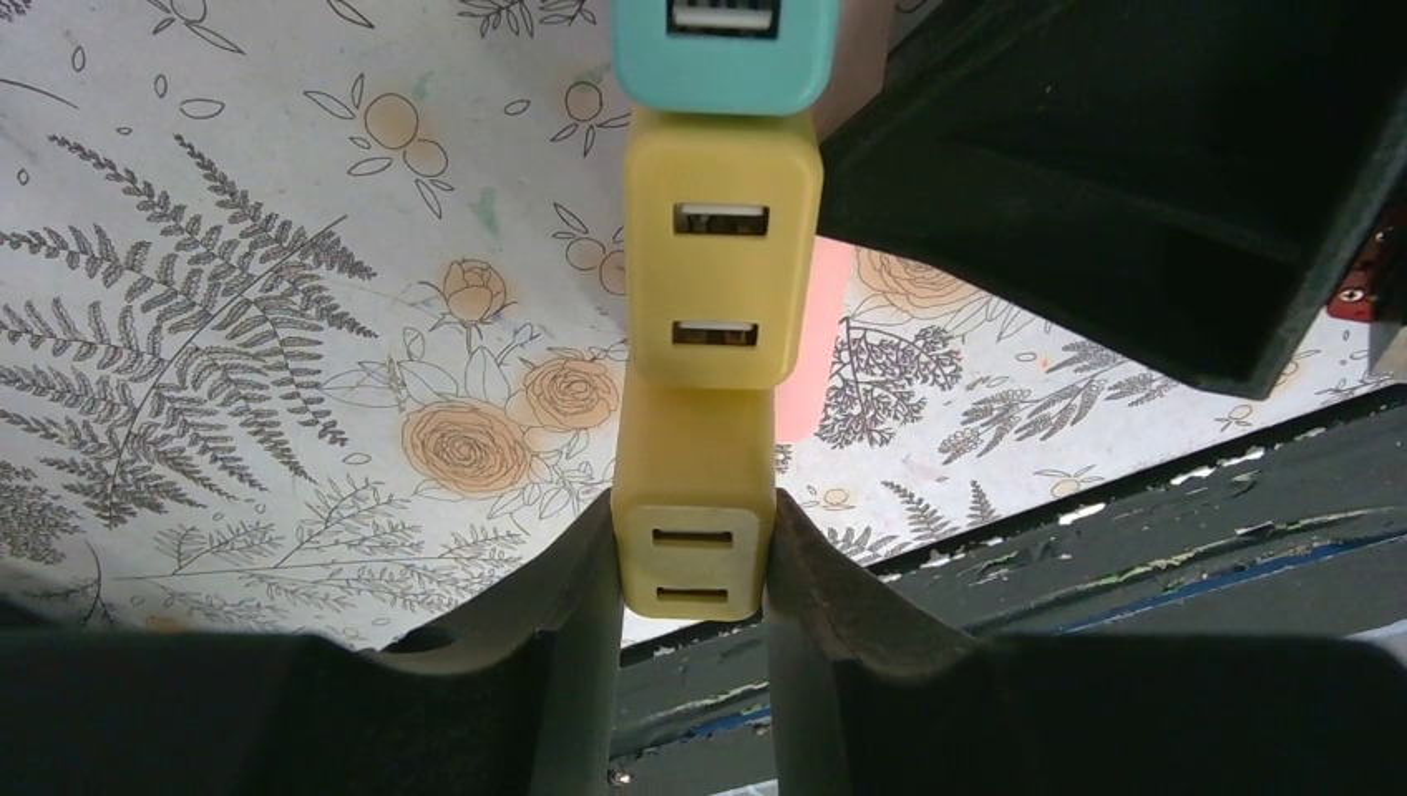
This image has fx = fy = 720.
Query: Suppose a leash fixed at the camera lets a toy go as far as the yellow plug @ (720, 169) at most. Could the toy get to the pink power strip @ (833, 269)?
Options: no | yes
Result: no
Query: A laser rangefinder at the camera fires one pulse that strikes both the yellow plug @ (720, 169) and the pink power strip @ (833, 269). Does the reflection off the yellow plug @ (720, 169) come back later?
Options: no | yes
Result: no
